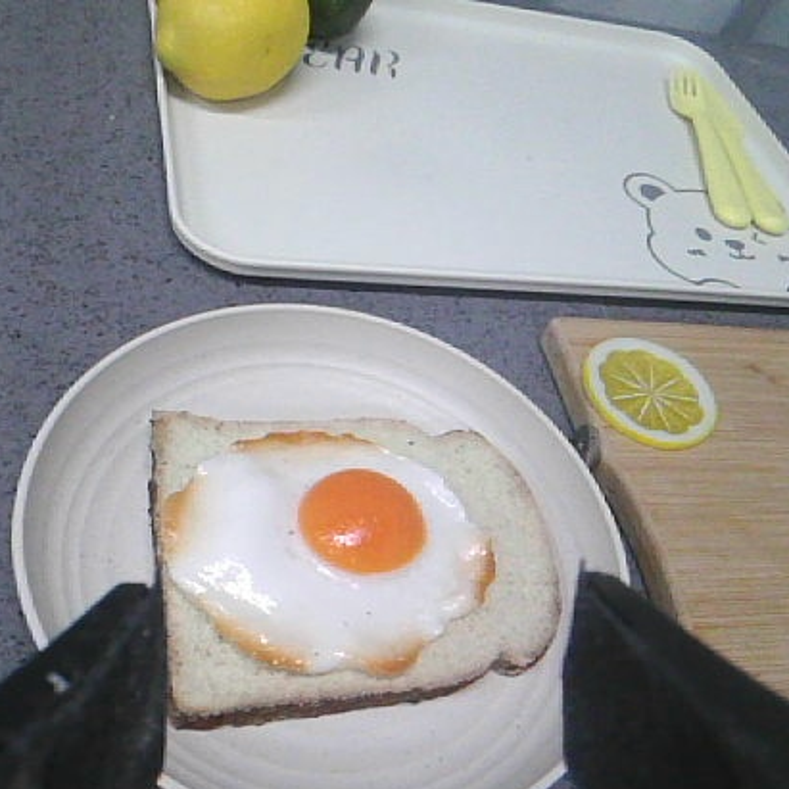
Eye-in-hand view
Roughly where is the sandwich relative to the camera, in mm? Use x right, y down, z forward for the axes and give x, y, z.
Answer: (-6, 41, 296)
